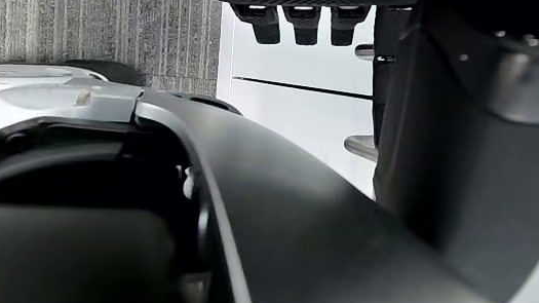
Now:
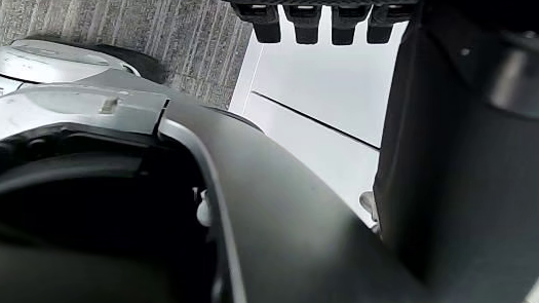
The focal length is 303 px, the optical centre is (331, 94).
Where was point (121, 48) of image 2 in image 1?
[91, 60]
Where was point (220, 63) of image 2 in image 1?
[196, 56]
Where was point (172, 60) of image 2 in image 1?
[146, 62]
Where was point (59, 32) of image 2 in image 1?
[23, 55]
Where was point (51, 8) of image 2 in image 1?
[9, 32]
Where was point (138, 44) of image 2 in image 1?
[106, 53]
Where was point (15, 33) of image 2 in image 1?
out of view
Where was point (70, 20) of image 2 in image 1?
[31, 40]
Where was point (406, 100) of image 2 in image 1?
on the gripper
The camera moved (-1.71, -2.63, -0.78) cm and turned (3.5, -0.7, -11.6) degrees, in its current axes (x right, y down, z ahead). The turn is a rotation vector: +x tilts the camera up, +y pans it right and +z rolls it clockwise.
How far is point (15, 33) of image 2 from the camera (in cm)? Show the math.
Match in image 1: out of view, so can't triangulate
Depth by eye ≈ 45.3 cm
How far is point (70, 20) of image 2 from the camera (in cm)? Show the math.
Match in image 1: (31, 40)
Lens distortion: small
Without the rotation = (31, 40) rotated by (-3.5, 0.7, 11.6) degrees = (57, 2)
Parallax in y = 2 - 20 = -18 px
Pixels from centre = 2 - 94 = -92 px
Depth = (focal length * move down - pixels from centre * move ahead) / parallax = (303 * (-2.63) - (-92) * (-0.78)) / (-18) = (-796.89 - 71.76) / (-18) = -868.65 / (-18) = 48.3 cm
